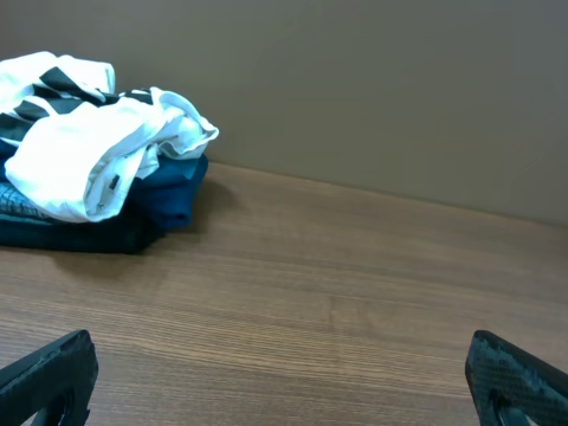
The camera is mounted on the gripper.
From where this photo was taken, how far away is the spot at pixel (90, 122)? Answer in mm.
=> 341
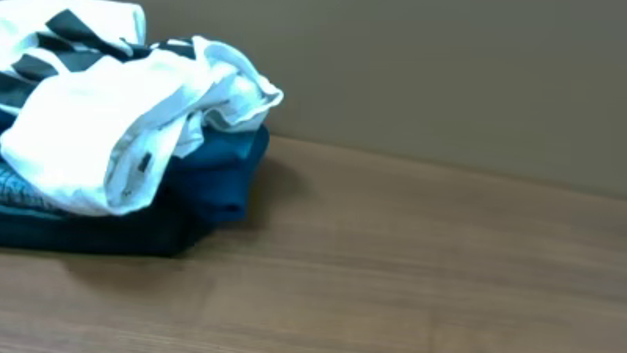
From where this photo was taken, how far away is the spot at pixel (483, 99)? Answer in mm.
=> 585
